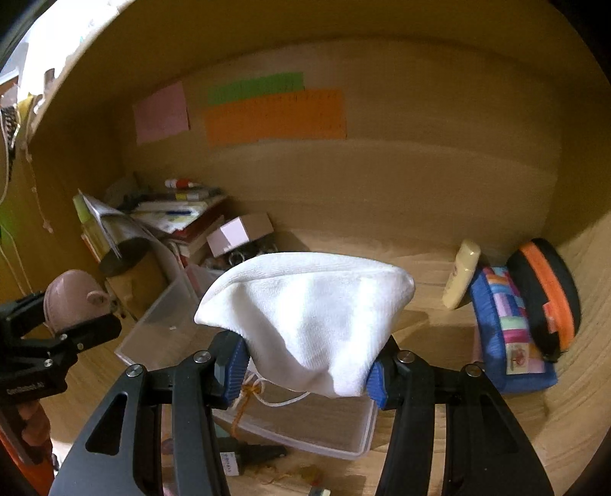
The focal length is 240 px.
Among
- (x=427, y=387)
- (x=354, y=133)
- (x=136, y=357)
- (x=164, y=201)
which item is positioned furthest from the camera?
(x=164, y=201)

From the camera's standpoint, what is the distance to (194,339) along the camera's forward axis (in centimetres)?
28.4

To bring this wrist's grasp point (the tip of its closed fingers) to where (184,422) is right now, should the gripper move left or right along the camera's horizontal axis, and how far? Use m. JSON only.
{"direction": "left", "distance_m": 0.031}

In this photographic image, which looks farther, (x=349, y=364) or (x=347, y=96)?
(x=347, y=96)

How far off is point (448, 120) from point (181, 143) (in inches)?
15.14

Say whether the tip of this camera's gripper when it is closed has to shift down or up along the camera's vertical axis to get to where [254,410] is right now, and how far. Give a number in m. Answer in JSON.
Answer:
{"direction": "down", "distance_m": 0.125}

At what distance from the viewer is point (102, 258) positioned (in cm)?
26.5

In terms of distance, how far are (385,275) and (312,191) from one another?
9.58 inches

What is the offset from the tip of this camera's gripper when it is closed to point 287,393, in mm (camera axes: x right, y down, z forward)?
(-16, 110, 89)

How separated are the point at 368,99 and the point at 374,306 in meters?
0.245

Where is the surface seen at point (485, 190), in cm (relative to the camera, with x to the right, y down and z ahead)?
(23.6, -8.2, 22.5)

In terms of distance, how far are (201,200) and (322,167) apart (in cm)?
17.5

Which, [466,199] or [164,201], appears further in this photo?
[164,201]

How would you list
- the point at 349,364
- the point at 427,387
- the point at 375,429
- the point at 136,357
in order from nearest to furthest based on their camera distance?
the point at 427,387, the point at 349,364, the point at 375,429, the point at 136,357

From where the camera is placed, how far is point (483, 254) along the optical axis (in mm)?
272

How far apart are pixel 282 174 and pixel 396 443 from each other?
1.030 feet

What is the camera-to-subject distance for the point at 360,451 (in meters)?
0.113

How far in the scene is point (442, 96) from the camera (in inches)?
7.31

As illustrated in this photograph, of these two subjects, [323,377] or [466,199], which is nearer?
[323,377]

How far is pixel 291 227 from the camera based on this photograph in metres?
0.353

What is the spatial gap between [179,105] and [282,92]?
17.7cm

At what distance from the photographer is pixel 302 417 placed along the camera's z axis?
19.5 cm

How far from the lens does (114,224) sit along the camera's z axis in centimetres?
29.6

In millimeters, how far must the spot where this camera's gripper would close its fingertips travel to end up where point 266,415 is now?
149

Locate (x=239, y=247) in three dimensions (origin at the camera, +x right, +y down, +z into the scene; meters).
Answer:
(-0.085, -0.010, 0.320)

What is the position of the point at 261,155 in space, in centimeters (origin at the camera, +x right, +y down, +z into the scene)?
(-5.5, -13.6, 30.0)

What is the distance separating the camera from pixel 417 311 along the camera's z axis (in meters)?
0.295
